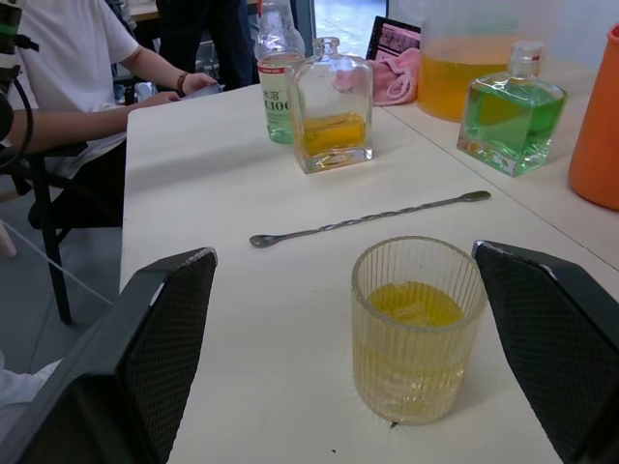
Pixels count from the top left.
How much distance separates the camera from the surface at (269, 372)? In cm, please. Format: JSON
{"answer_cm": 25.5}

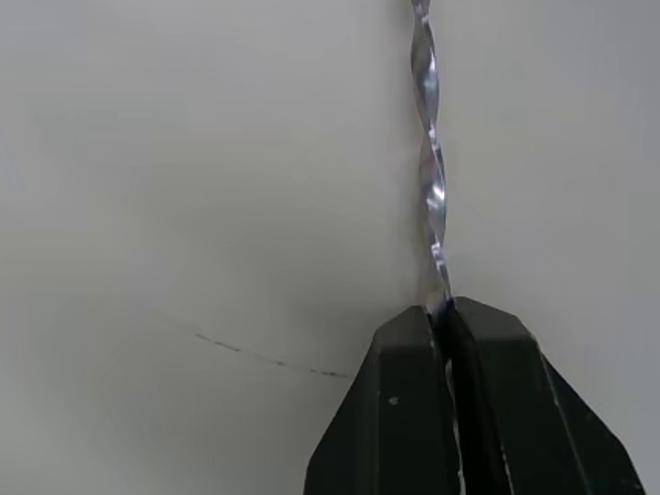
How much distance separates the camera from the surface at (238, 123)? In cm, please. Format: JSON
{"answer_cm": 11.2}

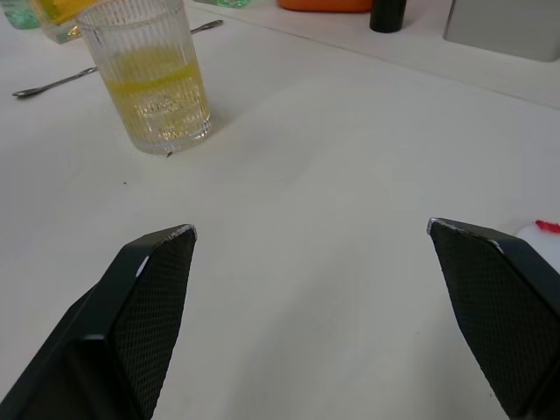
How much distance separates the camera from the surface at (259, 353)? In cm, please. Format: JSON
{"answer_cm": 14.3}

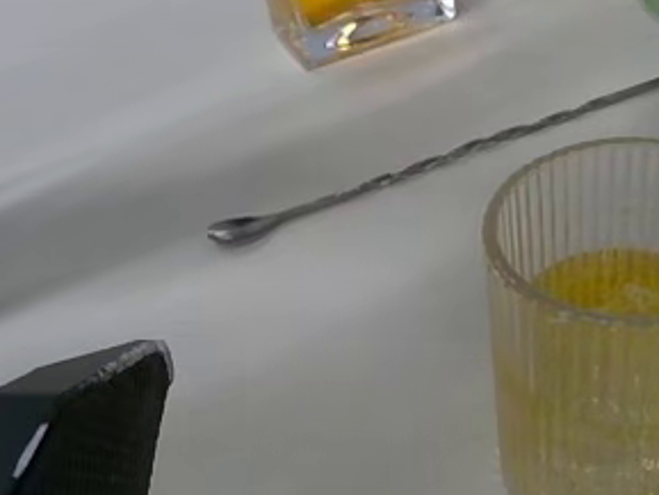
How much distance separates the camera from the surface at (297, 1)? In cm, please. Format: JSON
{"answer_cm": 45.5}

